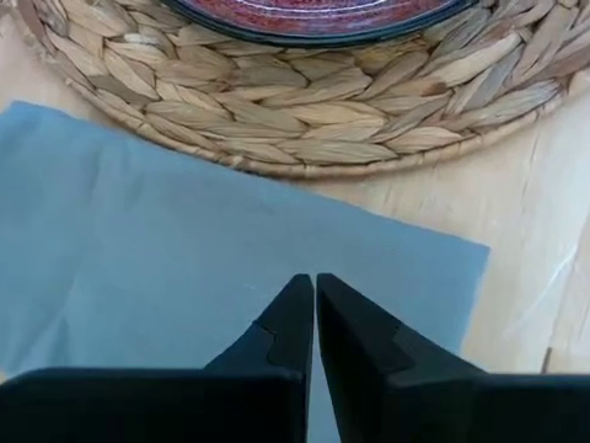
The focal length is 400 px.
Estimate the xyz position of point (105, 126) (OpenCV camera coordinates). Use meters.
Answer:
(-0.103, -0.051, 0.208)

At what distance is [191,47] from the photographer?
194 millimetres

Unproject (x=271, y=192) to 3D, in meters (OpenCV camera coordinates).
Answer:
(-0.012, -0.014, 0.193)

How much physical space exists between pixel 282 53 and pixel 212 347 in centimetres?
14.5

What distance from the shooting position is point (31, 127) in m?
0.192

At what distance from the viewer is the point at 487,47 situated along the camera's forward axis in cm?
20.1

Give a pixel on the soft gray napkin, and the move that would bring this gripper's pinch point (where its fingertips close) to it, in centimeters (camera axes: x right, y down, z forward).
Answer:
(191, 260), offset (-5.3, -0.1, 8.1)

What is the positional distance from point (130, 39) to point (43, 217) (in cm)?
10.0

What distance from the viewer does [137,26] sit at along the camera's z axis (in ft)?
0.653

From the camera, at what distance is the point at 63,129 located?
0.192 m

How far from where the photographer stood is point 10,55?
0.218m

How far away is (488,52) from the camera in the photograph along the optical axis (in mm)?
201

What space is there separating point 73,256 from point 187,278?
2.28 inches

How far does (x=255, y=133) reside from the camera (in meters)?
0.189

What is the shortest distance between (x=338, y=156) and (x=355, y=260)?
0.050m
